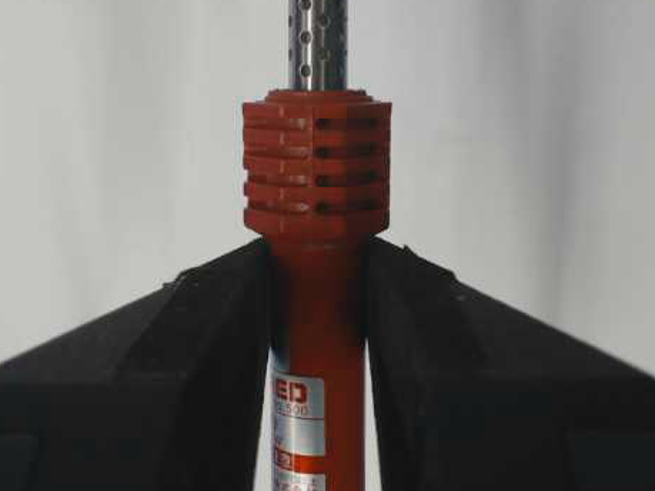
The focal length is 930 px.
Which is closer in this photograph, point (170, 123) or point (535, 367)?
point (535, 367)

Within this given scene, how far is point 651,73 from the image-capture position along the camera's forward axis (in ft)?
0.801

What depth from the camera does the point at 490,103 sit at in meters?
0.242

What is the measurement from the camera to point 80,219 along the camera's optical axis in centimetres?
24.2

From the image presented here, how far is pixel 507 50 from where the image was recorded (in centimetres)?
23.6

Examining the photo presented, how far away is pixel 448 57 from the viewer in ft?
0.771

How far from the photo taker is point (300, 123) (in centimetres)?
14.4

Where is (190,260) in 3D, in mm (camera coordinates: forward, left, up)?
(251, 37, -4)

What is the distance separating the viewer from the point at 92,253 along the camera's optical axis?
0.810 feet

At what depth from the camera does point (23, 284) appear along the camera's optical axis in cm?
24.8

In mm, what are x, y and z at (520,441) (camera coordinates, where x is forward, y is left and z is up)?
(76, -16, -16)

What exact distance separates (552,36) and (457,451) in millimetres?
182

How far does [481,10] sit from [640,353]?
121 mm

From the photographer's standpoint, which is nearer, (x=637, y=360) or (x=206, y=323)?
(x=206, y=323)

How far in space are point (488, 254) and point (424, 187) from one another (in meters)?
0.029

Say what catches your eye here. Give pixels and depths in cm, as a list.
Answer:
- soldering iron (313,297): 15.0 cm

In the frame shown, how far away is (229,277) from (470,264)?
0.495 ft

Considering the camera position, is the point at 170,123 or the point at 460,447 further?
the point at 170,123
